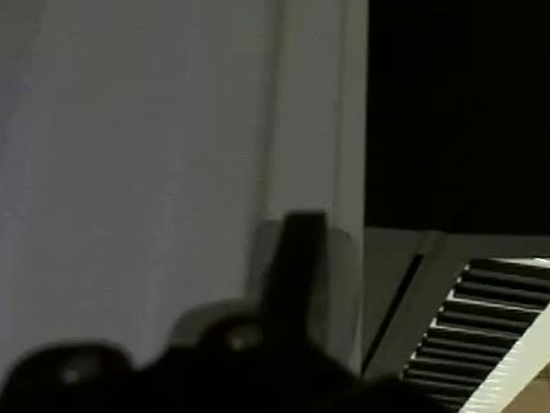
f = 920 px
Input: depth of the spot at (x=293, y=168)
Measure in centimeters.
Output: Looks like 37.0 centimeters.
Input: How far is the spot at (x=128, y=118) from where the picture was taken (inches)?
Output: About 15.3 inches.
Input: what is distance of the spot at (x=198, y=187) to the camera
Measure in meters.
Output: Its depth is about 0.365 meters.
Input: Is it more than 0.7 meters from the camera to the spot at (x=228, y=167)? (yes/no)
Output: No
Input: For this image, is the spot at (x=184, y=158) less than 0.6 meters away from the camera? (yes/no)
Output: Yes
